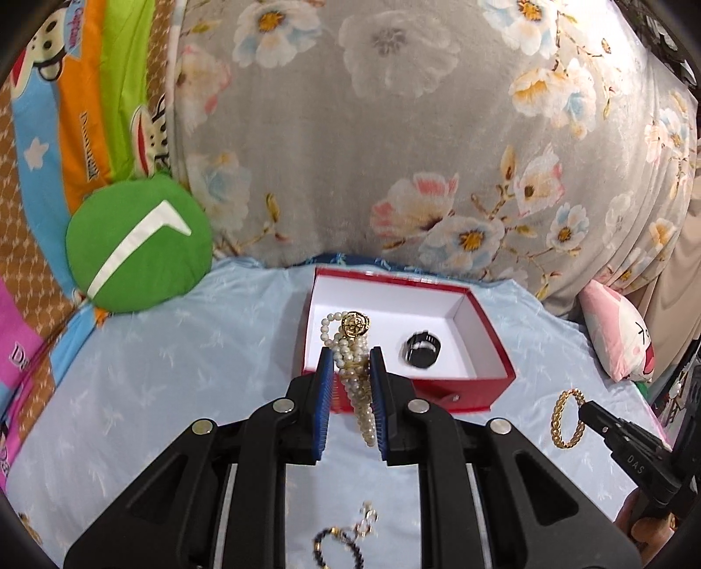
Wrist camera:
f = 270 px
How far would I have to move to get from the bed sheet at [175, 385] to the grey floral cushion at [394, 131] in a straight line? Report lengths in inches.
22.7 inches
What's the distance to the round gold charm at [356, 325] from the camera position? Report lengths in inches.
5.2 inches
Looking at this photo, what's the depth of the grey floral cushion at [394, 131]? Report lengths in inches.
17.6 inches
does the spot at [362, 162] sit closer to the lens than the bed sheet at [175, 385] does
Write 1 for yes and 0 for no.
0
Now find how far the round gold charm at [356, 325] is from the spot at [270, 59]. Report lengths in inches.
19.9 inches
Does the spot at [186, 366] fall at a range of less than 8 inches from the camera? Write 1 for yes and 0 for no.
0
